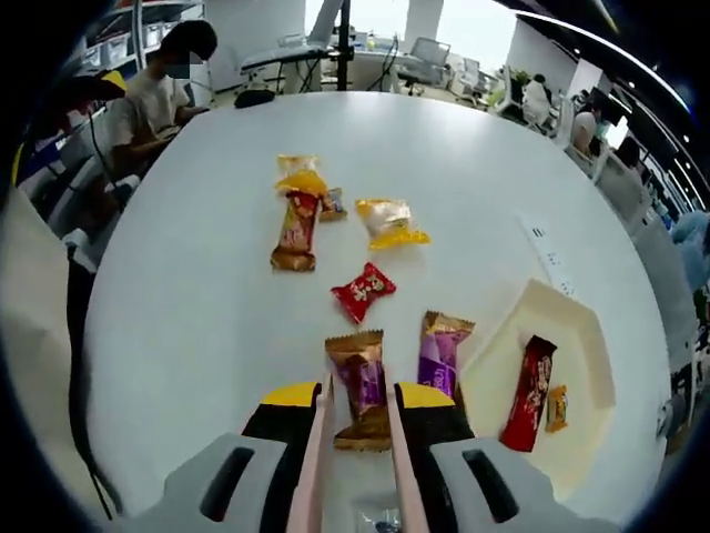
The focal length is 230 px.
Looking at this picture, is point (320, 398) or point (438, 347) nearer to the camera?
point (320, 398)

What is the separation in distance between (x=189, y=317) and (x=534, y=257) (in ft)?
1.169

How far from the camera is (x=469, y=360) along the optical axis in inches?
6.07

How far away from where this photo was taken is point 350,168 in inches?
10.34

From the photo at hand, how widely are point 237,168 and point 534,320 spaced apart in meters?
0.378

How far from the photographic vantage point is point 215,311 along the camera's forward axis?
16.1 cm

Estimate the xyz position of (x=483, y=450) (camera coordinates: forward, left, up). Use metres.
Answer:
(0.049, -0.037, -0.053)

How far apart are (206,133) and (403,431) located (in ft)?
1.691

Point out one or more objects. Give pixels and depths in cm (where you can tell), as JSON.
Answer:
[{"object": "dark red bar", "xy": [530, 391], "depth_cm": 12.9}, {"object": "small orange packet", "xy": [557, 408]}, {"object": "yellow packet", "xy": [388, 221], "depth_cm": 18.9}, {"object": "broad white table", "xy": [211, 278], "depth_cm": 17.5}, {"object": "red candy", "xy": [363, 292], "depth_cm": 16.5}, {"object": "purple wrapper", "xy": [442, 353], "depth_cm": 14.3}]

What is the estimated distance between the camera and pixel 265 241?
198 millimetres

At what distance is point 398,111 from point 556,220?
36.0 centimetres

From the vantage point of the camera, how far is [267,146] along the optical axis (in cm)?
28.6

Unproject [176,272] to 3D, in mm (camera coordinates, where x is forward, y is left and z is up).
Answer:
(174, 173, 2)

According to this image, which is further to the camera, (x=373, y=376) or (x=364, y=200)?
(x=364, y=200)

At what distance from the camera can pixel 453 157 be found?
30.7cm

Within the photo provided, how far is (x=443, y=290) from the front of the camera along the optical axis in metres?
0.187

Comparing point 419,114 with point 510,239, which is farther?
point 419,114

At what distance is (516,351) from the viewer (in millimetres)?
157
